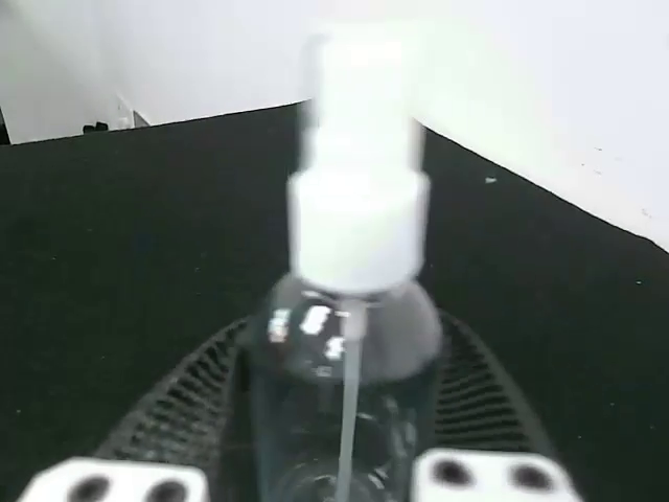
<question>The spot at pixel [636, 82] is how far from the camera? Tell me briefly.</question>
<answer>Looks like 30.3 centimetres.</answer>
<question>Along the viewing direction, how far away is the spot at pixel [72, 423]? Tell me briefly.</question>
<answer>Estimated at 17.1 centimetres.</answer>
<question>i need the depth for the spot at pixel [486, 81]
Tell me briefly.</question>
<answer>Looks like 38.0 centimetres.</answer>
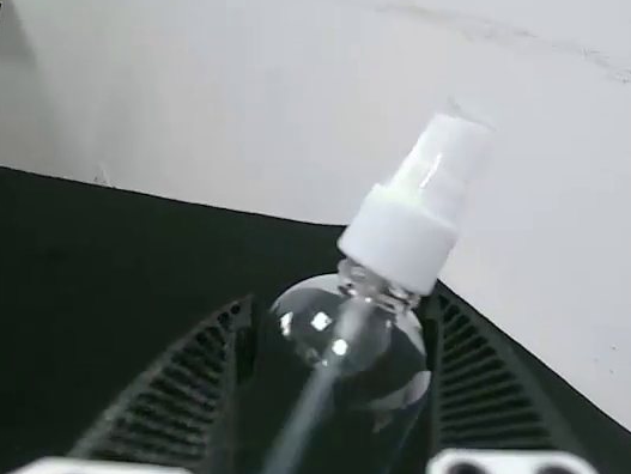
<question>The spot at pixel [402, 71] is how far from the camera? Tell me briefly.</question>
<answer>Looks like 51.7 centimetres.</answer>
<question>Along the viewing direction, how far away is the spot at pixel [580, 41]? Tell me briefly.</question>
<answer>Estimated at 39.5 centimetres.</answer>
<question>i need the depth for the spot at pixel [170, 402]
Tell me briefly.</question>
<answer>Looks like 9.7 centimetres.</answer>
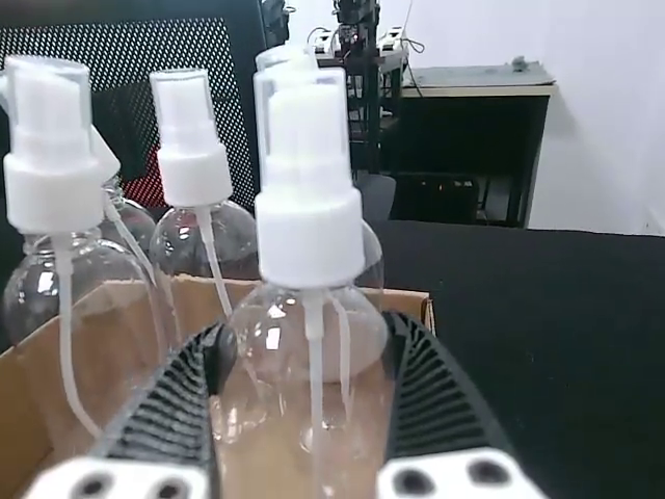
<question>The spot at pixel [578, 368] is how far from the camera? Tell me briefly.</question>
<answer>Looks like 22.2 centimetres.</answer>
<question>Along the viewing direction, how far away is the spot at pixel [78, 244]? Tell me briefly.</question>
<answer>Estimated at 12.7 centimetres.</answer>
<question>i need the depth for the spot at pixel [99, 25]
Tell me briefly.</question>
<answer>Looks like 39.4 centimetres.</answer>
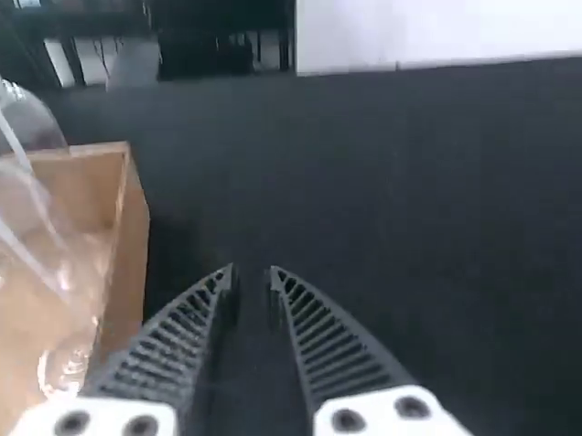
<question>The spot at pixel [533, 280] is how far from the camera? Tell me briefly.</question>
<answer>Looks like 23.1 centimetres.</answer>
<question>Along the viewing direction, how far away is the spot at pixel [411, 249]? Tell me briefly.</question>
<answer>Estimated at 25.1 centimetres.</answer>
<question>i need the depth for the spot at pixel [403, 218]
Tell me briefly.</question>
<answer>Looks like 26.9 centimetres.</answer>
